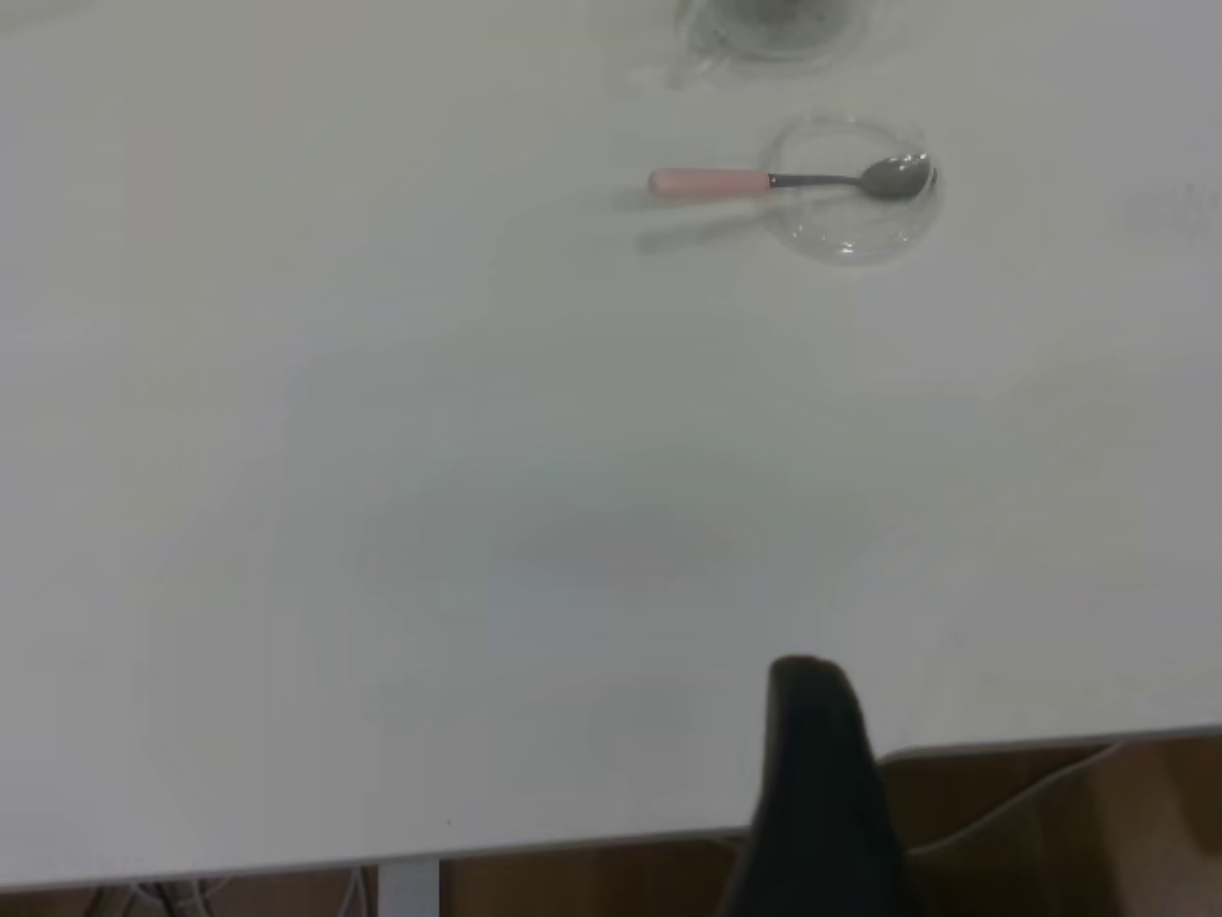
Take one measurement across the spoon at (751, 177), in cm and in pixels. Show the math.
Real size ≈ 13.9 cm
Edge pixels: (650, 177), (928, 177)
Size in pixels = 928 − 650 = 278 px
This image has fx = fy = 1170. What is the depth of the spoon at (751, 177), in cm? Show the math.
Depth = focal length × real size ÷ size in pixels = 1170 × 13.9 ÷ 278 = 58.5 cm
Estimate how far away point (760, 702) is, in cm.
47.1
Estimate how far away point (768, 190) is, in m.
0.572
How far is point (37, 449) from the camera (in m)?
0.524
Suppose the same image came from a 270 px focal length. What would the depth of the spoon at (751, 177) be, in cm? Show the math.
Depth = focal length × real size ÷ size in pixels = 270 × 13.9 ÷ 278 = 13.5 cm
